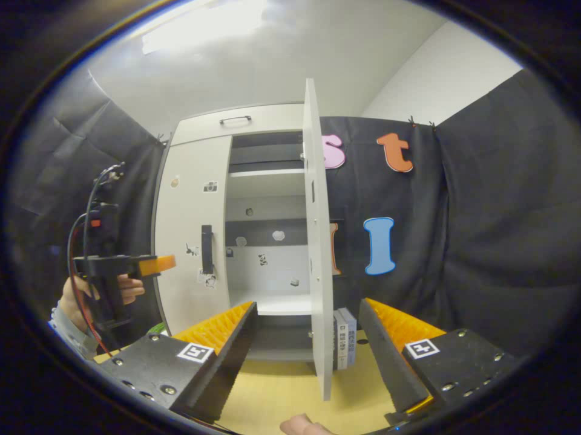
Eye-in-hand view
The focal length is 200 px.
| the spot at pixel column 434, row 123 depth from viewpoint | 93 cm |
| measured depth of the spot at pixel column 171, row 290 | 48 cm |
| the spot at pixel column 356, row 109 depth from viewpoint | 221 cm |
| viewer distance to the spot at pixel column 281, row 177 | 59 cm |
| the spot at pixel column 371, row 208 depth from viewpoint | 86 cm |
